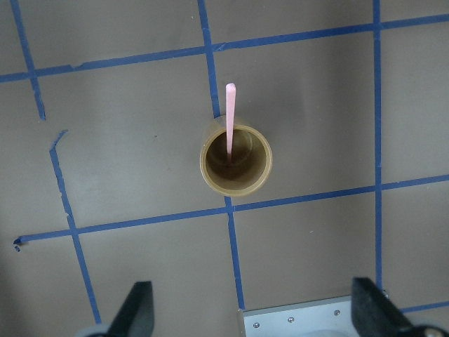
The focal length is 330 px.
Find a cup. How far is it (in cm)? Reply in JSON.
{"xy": [242, 177], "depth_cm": 42.3}
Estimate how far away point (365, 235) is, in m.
0.54
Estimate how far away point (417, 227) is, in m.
0.54
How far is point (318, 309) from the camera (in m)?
0.56
